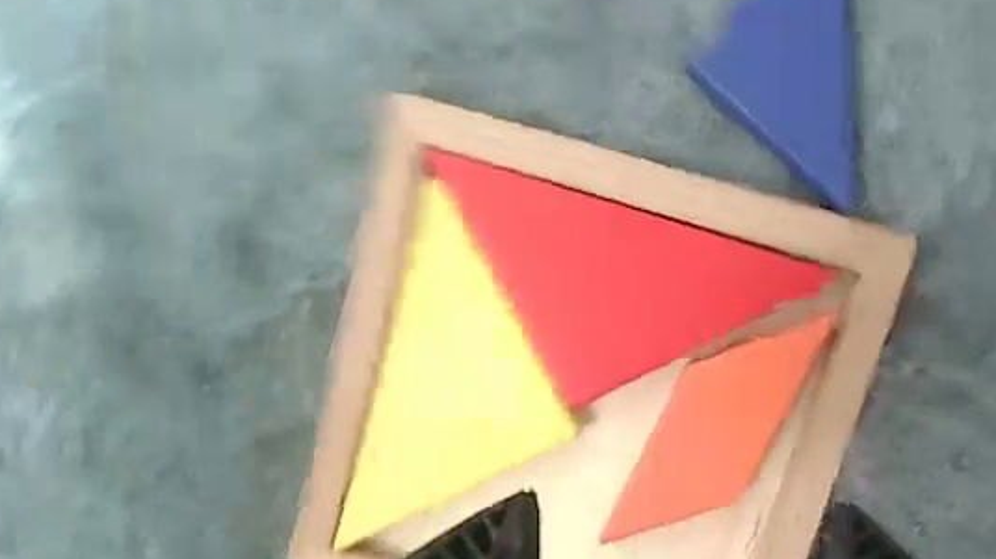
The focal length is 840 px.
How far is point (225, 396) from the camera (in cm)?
21.4
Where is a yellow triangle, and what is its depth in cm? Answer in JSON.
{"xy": [454, 390], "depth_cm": 20.0}
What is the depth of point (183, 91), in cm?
20.1
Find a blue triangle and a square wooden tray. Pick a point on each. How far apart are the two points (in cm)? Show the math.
Blue triangle: at (796, 64), depth ≈ 17.9 cm
Square wooden tray: at (638, 190), depth ≈ 18.7 cm
Gap across the image ≈ 4.1 cm
Depth gap = 18.7 - 17.9 = 0.8 cm
Distance = √(gap across the image² + depth gap²) = √(4.1² + 0.8²) = 4.2 cm
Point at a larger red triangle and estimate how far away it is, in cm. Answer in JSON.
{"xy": [619, 277], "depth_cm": 19.0}
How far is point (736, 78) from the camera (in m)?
0.180
